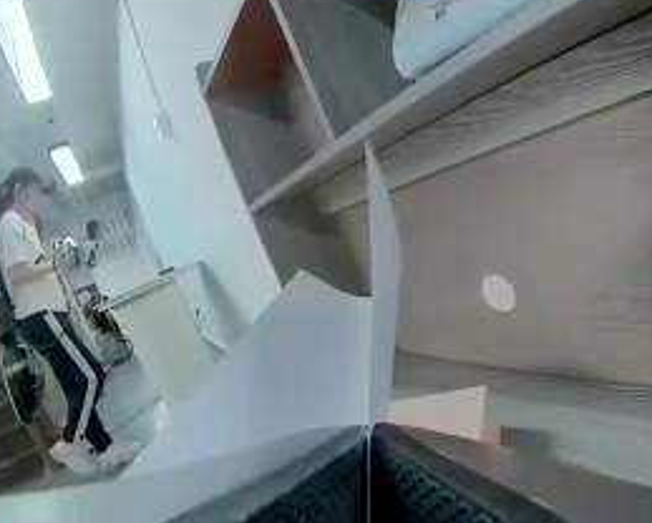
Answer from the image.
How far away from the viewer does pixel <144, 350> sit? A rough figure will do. around 1550 mm
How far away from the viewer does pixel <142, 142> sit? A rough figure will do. around 2249 mm
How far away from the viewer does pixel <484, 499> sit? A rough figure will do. around 66 mm
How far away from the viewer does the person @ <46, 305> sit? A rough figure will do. around 1544 mm
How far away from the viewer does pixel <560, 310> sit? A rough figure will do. around 361 mm
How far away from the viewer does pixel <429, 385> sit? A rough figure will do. around 518 mm
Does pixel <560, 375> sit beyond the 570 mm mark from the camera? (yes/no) no
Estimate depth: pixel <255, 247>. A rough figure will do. around 1153 mm
